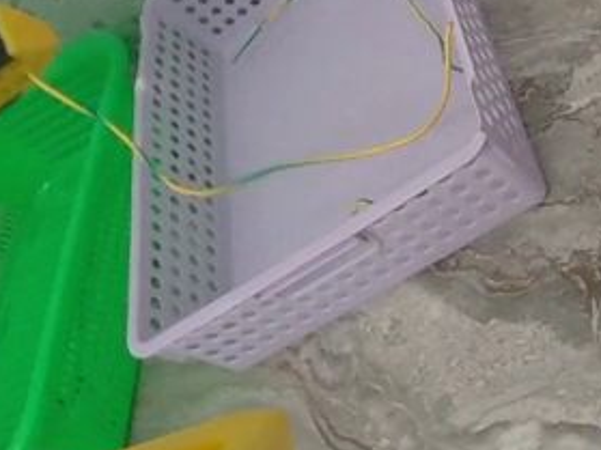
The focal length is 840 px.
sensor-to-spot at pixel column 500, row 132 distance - 16.7 inches
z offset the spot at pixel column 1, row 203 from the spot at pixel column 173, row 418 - 9.4 inches
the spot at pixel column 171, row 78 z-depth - 26.3 inches
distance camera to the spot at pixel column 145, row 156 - 23.7 inches
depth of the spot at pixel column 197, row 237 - 23.8 inches
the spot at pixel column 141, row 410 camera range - 24.5 inches
